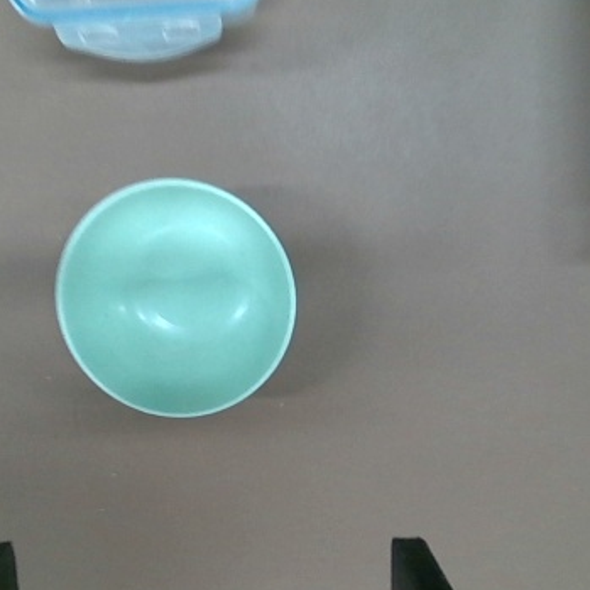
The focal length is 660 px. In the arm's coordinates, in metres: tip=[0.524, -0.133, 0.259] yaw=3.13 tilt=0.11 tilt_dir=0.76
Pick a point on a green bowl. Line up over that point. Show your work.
Green bowl: pixel (173, 279)
Going straight down, the gripper lands at: (257, 339)
Gap right in the picture ~ -0.053 m
Gap up in the picture ~ 0.034 m
Picture right, in the arm's axes = (cos(yaw), sin(yaw)) = (cos(3.13), sin(3.13)) = (-1.000, 0.012)
Picture up, in the arm's axes = (-sin(yaw), cos(yaw)) = (-0.012, -1.000)
Move = gap right * picture right + gap up * picture up = -0.053 * (-1.000, 0.012) + 0.034 * (-0.012, -1.000) = (0.053, -0.035) m
Target = tip + move = (0.524, -0.133) + (0.053, -0.035) = (0.577, -0.168) m
Distance to move = sqrt(0.053**2 + (-0.035)**2) = 0.064 m
Already lined up (within 0.02 m)? 0.064 >= 0.02, so no
